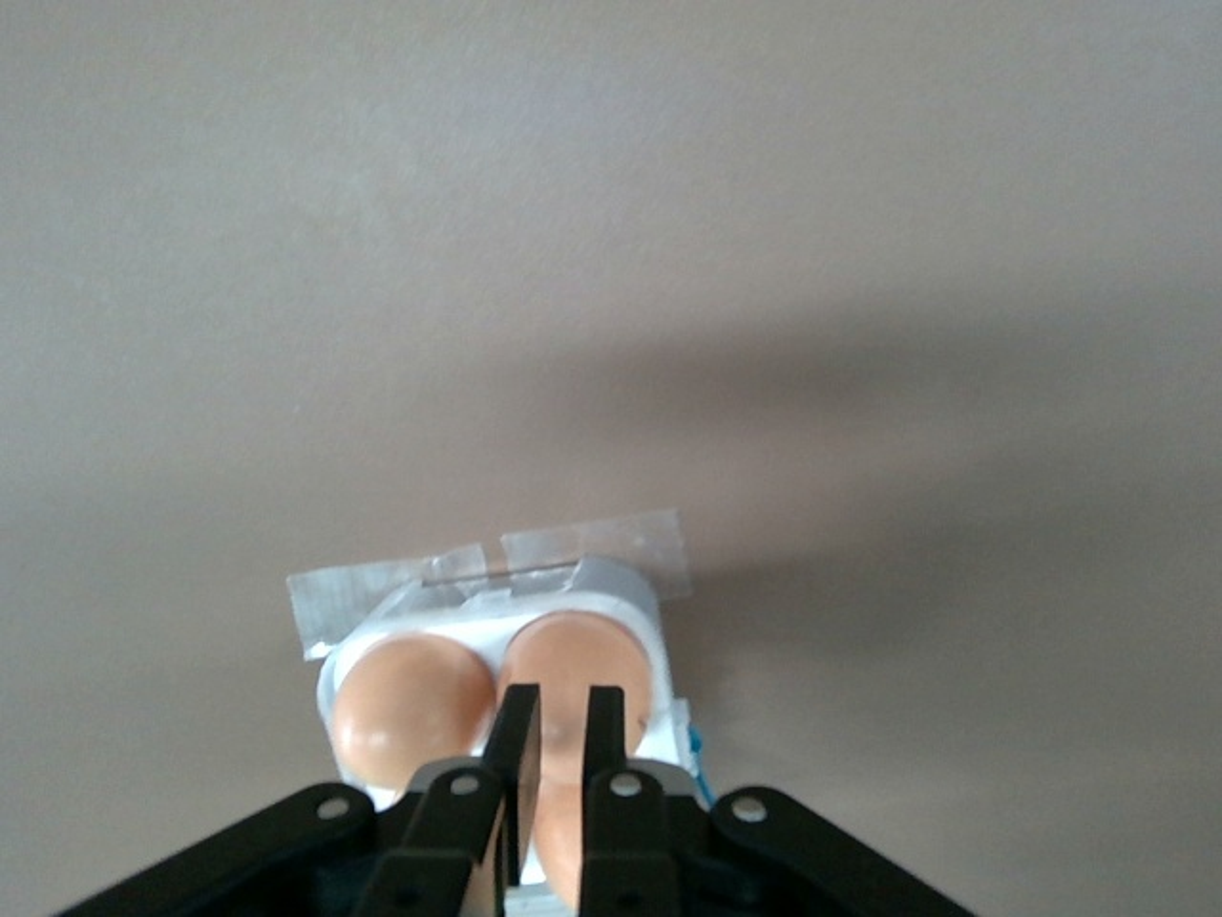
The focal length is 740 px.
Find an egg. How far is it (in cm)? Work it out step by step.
Pixel: (413, 705)
Edge pixels: (333, 744), (486, 665)
Size in the image = √((486 - 333)² + (744 - 665)²) = 172 px
Physical size ≈ 4.1 cm
Distance = focal length · physical size / size in the image = 740 · 4.1 / 172 = 17.6 cm
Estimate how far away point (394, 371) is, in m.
0.223
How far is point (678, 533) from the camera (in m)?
0.231
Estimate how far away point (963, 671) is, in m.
0.238
